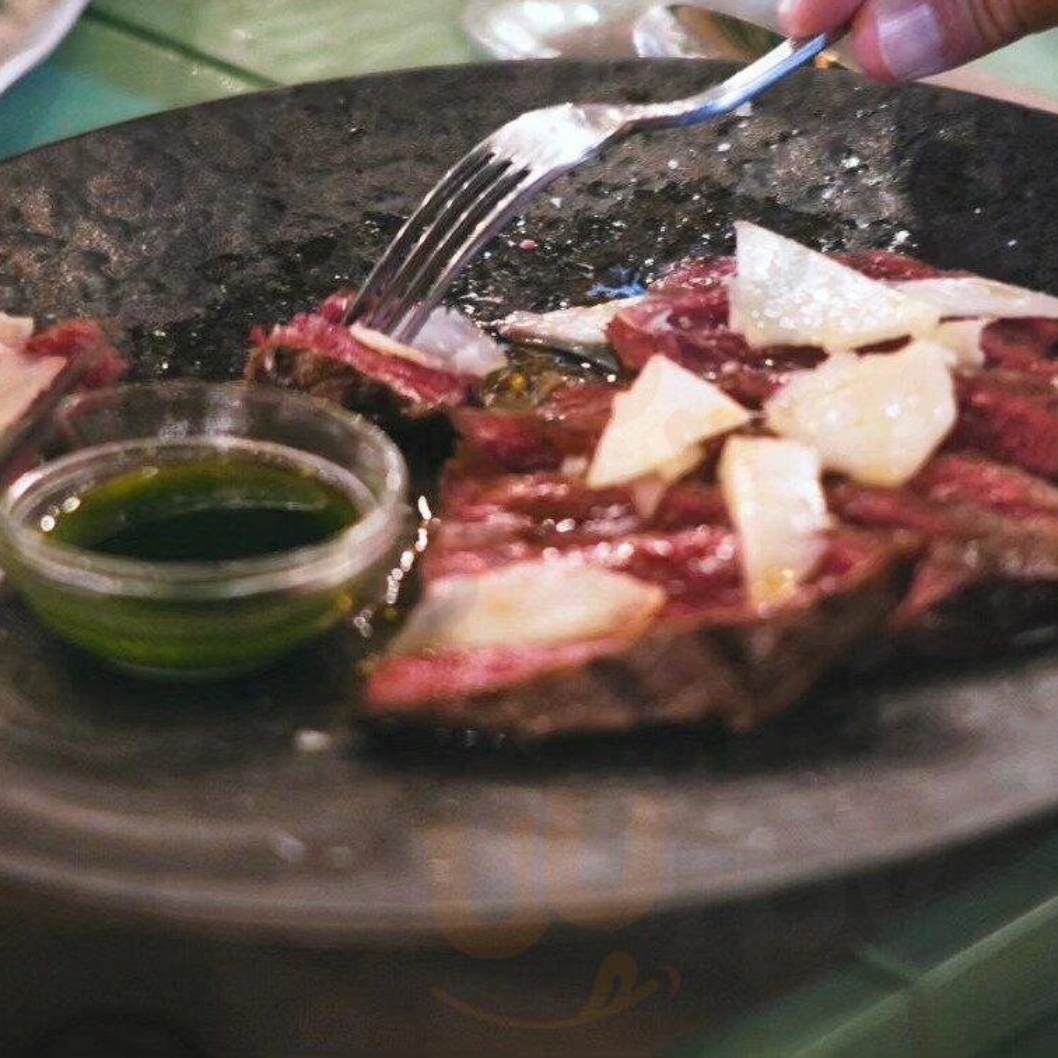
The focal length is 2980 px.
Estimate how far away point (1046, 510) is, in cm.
53.2
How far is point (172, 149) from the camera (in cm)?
66.6
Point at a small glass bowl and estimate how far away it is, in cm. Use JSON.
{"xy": [192, 592], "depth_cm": 49.8}
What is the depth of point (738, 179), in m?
0.663
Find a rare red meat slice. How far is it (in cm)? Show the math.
Pixel: (657, 658)
Opposite edges: (375, 666), (900, 595)
Size in pixels = √((900 - 375)² + (666 - 595)²) = 530 px
Real size ≈ 8.7 cm
Distance = focal length · real size / size in pixels = 2980 · 8.7 / 530 = 48.9 cm
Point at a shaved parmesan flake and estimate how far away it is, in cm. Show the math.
Pixel: (528, 606)
Opposite edges: (407, 620), (662, 595)
Size in pixels = √((662 - 407)² + (620 - 595)²) = 256 px
Real size ≈ 4.4 cm
Distance = focal length · real size / size in pixels = 2980 · 4.4 / 256 = 51.2 cm
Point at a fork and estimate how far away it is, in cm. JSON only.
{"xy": [596, 133], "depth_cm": 61.7}
